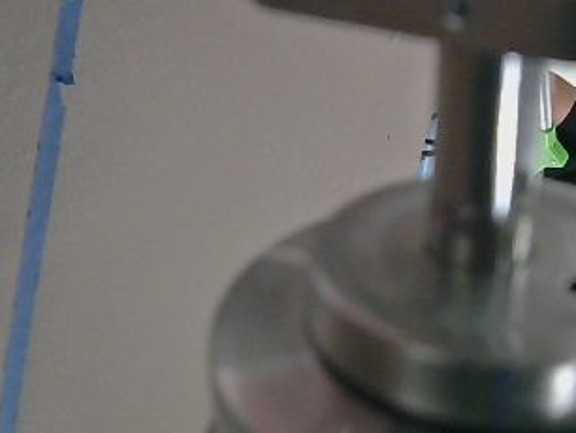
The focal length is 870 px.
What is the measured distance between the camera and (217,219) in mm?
428

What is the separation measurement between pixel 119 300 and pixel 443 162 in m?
0.267

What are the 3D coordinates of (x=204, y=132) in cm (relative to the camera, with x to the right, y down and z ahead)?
(-3.7, -3.7, 39.0)

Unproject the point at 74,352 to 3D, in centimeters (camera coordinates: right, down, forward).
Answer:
(-8.7, 5.6, 36.6)

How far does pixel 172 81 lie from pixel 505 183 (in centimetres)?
24.2

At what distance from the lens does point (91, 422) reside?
39.7cm

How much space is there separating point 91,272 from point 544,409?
263 mm

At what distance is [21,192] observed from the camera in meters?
0.305

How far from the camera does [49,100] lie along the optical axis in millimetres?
300

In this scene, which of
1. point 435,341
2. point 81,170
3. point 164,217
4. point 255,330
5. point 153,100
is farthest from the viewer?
point 164,217

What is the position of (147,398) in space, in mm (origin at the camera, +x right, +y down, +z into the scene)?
(-68, 89, 434)

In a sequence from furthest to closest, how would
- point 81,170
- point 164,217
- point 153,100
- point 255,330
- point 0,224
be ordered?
1. point 164,217
2. point 153,100
3. point 81,170
4. point 0,224
5. point 255,330

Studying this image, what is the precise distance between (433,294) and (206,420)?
0.390 metres

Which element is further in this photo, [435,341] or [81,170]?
[81,170]

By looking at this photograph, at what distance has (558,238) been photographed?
0.148 metres

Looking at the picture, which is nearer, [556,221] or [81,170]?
[556,221]

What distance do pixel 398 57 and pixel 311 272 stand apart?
43.4 centimetres

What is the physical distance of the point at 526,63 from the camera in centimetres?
12.7

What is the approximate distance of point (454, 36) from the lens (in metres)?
0.122

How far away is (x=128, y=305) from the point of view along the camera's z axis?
1.279 ft

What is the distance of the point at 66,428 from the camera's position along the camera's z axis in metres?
0.383

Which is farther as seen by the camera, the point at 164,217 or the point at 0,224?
the point at 164,217
